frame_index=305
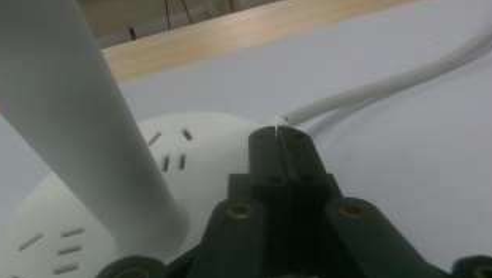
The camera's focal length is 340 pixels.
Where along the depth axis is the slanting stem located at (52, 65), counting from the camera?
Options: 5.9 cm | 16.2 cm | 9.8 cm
5.9 cm
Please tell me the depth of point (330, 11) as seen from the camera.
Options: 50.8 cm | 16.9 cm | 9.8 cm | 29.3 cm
29.3 cm
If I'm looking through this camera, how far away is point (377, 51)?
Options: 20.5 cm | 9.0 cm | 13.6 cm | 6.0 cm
20.5 cm
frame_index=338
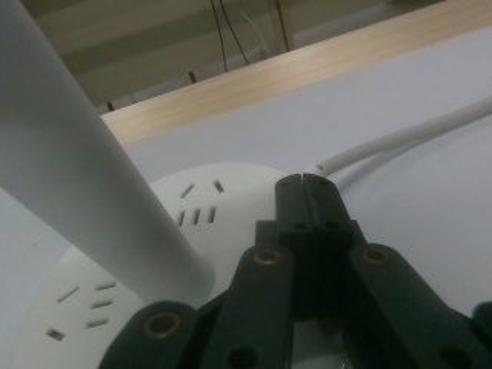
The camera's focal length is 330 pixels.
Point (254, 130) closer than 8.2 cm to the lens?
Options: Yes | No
No
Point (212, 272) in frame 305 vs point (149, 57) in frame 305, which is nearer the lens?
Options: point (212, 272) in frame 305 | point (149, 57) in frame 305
point (212, 272) in frame 305
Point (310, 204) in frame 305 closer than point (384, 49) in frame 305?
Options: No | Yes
Yes
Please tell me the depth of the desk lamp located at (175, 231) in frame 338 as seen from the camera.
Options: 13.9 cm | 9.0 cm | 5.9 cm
9.0 cm
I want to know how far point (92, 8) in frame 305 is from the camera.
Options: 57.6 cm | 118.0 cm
118.0 cm
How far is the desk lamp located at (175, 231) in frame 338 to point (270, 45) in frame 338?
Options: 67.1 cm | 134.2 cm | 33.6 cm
134.2 cm
